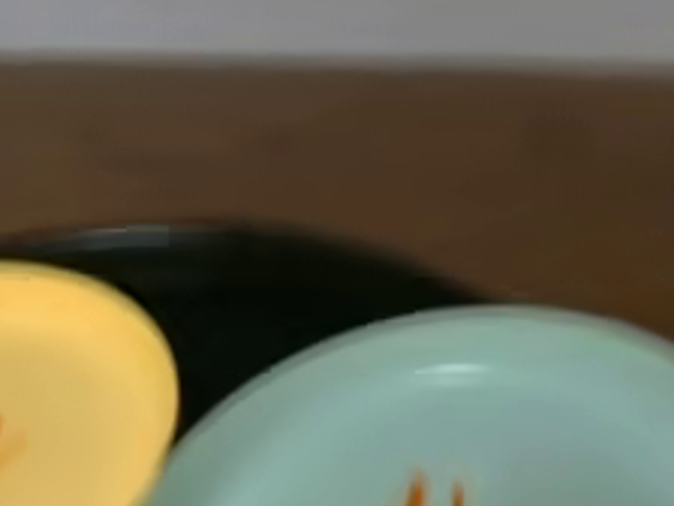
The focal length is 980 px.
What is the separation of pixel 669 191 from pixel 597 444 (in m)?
0.208

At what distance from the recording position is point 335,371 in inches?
12.40

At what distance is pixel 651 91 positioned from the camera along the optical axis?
1.833ft

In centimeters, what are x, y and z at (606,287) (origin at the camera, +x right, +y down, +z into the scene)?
(11.3, 1.5, 40.0)

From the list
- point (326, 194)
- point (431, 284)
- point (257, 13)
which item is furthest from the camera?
point (257, 13)

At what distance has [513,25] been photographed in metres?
0.582

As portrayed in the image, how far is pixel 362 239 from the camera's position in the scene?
1.443 ft

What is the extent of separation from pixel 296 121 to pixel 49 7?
0.607 feet

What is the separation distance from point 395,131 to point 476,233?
11.0 cm

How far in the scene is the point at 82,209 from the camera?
1.564ft

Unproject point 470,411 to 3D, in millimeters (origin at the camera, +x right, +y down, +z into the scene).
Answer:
(44, 51, 311)

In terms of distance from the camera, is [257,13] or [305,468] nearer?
[305,468]

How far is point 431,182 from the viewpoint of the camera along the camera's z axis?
1.583 ft

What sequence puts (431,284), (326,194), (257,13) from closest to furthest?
1. (431,284)
2. (326,194)
3. (257,13)

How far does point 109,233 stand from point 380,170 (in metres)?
0.147

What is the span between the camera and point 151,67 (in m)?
0.621

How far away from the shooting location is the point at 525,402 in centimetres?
30.9

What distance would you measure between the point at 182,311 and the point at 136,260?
0.030 meters

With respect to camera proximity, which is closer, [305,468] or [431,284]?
[305,468]

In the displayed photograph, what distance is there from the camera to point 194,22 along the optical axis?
0.609 meters

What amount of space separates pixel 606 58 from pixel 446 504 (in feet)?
1.221

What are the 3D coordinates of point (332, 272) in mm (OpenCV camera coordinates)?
(-1, 8, 385)

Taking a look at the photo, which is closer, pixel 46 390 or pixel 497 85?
pixel 46 390
